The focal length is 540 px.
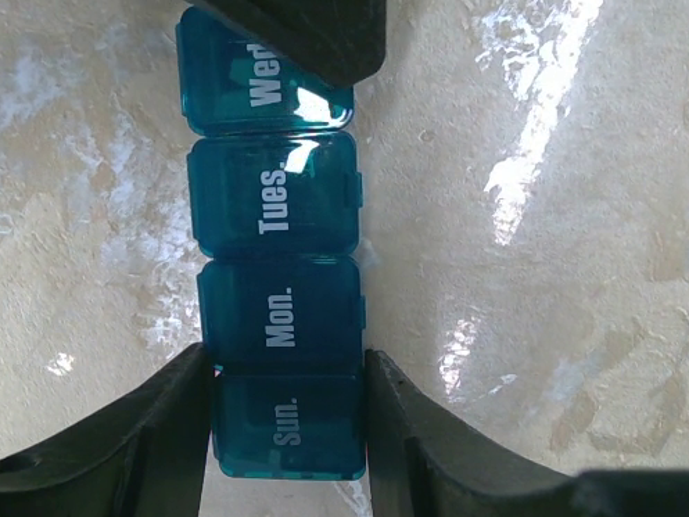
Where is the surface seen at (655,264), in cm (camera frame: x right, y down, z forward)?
(8.2, 0.2, 14.6)

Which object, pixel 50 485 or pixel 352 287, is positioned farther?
pixel 352 287

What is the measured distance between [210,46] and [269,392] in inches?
3.24

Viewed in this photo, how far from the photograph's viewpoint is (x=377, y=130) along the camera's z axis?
0.14 meters

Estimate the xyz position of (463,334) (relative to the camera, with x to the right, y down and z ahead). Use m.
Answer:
(0.033, 0.021, 0.151)

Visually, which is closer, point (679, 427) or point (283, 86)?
point (283, 86)

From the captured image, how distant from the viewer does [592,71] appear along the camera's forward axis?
138 mm

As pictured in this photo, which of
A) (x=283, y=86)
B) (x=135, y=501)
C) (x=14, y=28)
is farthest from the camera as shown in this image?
(x=14, y=28)

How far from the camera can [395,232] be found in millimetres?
147

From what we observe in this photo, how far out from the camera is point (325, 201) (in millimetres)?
123

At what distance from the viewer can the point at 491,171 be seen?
14.4cm

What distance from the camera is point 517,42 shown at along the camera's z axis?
0.14m

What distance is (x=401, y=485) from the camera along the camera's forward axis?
3.42 inches

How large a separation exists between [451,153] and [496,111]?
15 millimetres

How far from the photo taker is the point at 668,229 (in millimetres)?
144

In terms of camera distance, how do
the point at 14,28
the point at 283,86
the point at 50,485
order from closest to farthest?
the point at 50,485 < the point at 283,86 < the point at 14,28

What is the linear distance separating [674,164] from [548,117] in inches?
1.35

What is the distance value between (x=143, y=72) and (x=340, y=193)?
6.7 centimetres

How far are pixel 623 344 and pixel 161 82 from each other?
0.14 m

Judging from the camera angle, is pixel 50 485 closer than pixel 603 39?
Yes

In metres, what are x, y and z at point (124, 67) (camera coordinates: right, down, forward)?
(-0.059, -0.051, 0.143)

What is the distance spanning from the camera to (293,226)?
0.408 feet

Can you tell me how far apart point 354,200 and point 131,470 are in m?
0.07
